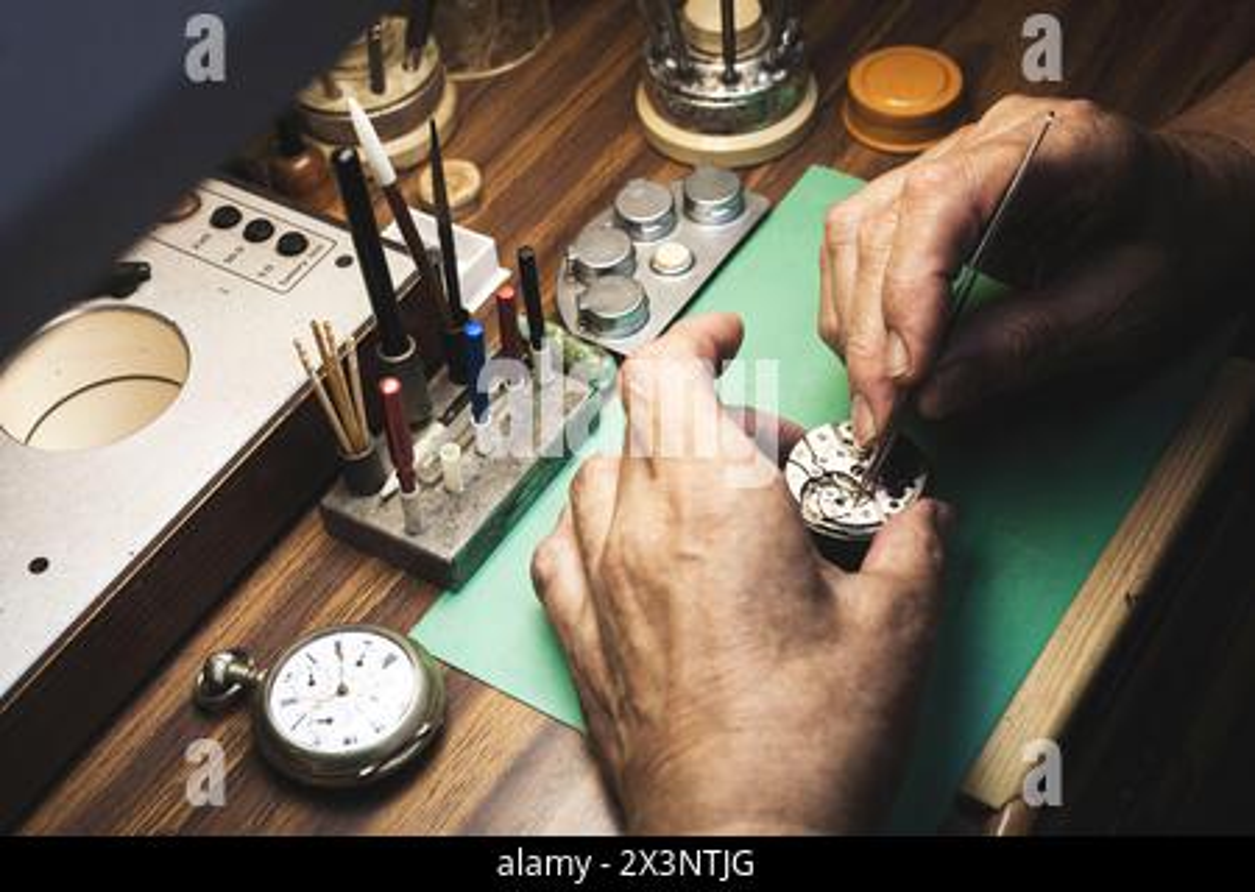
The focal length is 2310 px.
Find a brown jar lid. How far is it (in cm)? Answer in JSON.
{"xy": [902, 98], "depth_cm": 79.0}
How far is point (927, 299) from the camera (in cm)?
65.5
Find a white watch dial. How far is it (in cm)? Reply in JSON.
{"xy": [344, 692], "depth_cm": 64.4}
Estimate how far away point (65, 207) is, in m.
0.460
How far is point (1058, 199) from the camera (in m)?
0.685
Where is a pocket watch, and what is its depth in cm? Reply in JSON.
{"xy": [333, 703], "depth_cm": 64.2}
